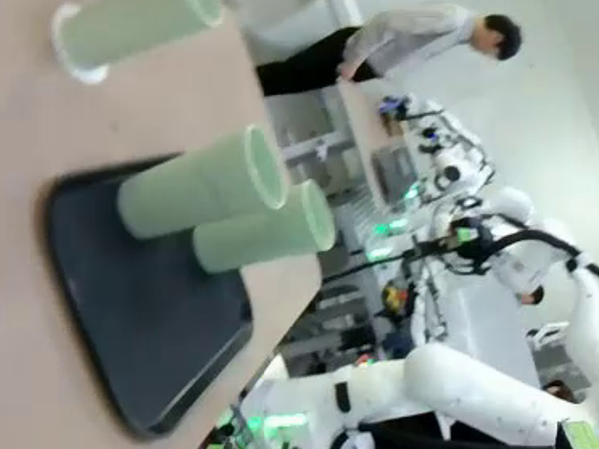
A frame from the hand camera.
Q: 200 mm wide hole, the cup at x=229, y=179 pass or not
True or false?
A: True
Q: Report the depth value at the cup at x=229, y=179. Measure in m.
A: 0.532 m
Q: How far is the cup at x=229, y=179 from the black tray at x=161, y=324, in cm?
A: 17.9 cm
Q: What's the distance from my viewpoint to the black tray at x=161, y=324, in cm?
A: 58.7 cm
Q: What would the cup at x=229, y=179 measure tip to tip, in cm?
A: 17.3 cm
